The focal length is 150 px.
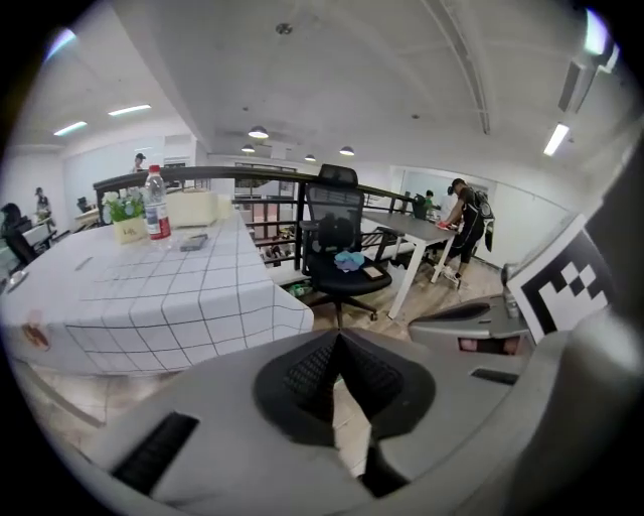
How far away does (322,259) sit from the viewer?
1.008 m

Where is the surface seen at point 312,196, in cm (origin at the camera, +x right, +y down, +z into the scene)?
(-15.2, -43.7, 110.6)

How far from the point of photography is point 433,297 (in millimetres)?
1483

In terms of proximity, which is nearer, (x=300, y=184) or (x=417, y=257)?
(x=417, y=257)

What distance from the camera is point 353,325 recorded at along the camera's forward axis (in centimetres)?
104.6

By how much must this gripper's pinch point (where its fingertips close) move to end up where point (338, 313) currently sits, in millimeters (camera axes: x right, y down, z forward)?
(34, 356, 867)

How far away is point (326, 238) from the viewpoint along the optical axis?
1.143 m

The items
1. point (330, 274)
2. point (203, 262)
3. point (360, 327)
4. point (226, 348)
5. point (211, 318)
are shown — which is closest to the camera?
point (211, 318)

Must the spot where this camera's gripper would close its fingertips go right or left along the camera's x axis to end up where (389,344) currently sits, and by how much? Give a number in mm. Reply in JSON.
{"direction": "right", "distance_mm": 25}

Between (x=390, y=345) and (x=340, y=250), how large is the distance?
1114 millimetres

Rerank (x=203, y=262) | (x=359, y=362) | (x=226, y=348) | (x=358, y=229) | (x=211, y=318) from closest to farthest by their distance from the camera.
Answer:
(x=359, y=362) → (x=211, y=318) → (x=226, y=348) → (x=203, y=262) → (x=358, y=229)

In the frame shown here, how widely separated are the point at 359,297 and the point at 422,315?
1.980ft

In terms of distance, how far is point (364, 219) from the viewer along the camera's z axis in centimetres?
122.3

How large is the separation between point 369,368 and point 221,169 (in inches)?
44.65

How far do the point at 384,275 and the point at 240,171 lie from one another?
1114mm

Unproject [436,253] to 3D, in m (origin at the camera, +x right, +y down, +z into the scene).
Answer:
(1.596, 0.004, 2.068)

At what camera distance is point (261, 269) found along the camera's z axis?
0.978 feet

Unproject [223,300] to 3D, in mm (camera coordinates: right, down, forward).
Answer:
(-182, 80, 216)

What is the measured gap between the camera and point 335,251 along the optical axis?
1.176m

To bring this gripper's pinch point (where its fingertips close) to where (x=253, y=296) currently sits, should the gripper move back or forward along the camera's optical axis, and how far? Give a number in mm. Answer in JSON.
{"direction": "forward", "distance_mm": 138}

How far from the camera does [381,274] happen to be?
0.873 meters

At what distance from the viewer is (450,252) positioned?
1763 mm

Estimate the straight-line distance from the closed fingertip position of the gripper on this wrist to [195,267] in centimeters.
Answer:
34.0

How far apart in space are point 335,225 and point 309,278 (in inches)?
22.58

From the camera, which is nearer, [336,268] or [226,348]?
[226,348]

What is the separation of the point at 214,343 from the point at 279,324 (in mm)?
138

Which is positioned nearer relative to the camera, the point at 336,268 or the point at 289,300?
the point at 289,300
